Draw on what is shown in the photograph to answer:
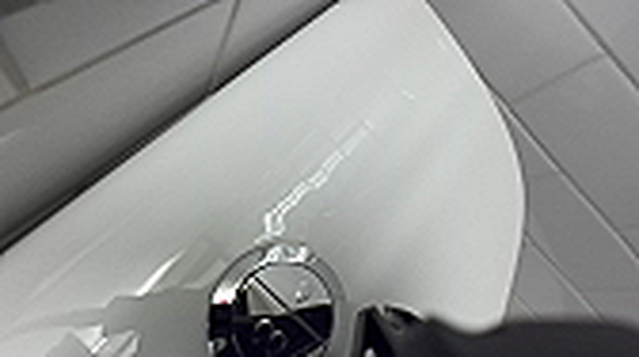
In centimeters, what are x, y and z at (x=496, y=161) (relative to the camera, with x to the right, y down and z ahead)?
(13.4, -2.0, 25.1)

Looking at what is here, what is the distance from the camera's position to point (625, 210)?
30.6 centimetres

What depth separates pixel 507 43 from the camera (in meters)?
0.28

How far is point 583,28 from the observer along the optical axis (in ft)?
0.81

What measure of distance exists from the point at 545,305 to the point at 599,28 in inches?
13.65

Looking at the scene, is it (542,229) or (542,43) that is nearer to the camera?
(542,43)

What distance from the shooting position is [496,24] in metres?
0.28

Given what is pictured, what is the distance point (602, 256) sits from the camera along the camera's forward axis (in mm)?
348

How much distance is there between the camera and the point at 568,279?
39.3cm

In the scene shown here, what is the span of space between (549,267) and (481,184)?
24.3 cm

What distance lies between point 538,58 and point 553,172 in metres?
0.11

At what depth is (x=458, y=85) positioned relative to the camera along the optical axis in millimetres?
255

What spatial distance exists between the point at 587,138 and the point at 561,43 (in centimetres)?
8.7

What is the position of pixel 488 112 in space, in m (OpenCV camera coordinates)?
(0.132, -0.058, 0.258)

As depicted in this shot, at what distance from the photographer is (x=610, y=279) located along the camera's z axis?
0.36m

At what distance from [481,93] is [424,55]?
0.178 ft

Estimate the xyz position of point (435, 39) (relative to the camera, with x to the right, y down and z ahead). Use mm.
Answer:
(92, -113, 258)

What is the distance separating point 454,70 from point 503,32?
6.8cm

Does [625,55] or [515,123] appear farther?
[515,123]

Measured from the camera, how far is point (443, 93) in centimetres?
24.8

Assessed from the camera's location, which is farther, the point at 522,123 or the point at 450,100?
the point at 522,123
